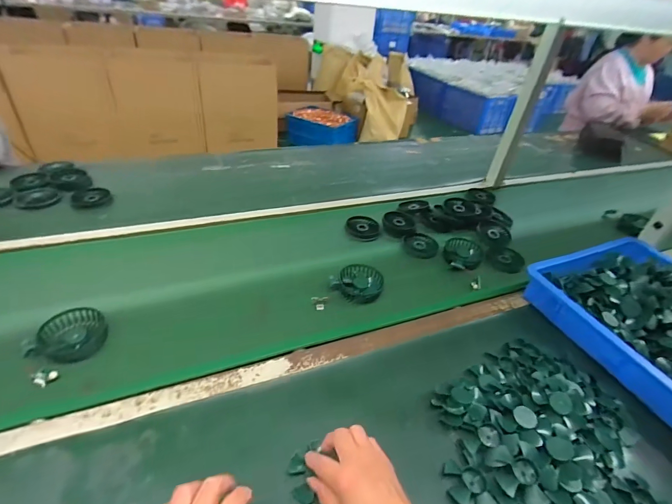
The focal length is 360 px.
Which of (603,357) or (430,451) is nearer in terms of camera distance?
(430,451)

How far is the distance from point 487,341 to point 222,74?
249.3 cm

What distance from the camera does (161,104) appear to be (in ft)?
7.98

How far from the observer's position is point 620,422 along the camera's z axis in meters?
0.55

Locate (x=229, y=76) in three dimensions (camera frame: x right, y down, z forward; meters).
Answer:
(-0.723, -1.194, 2.465)

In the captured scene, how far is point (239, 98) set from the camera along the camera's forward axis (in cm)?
252.9

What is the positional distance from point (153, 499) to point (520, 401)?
490 millimetres

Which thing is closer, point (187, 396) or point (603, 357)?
point (187, 396)

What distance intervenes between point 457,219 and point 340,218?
303mm

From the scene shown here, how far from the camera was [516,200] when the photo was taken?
5.003 feet

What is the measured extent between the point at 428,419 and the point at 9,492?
50.4 centimetres

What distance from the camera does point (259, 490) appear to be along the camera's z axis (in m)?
0.43

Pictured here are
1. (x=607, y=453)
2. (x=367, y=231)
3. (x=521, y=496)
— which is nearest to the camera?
(x=521, y=496)

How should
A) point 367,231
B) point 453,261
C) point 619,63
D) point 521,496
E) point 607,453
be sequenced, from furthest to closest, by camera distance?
1. point 619,63
2. point 367,231
3. point 453,261
4. point 607,453
5. point 521,496

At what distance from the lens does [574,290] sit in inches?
27.90

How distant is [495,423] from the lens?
503 mm

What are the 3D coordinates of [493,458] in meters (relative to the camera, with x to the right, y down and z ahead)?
(0.207, 0.272, 0.476)

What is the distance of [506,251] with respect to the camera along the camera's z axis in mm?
870

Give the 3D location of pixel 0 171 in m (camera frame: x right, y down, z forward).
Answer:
(-0.913, -0.219, 0.989)

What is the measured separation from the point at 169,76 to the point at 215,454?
2.57 m

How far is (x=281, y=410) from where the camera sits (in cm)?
50.6

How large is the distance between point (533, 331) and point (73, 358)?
0.77 metres

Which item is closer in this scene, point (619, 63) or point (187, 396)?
point (187, 396)
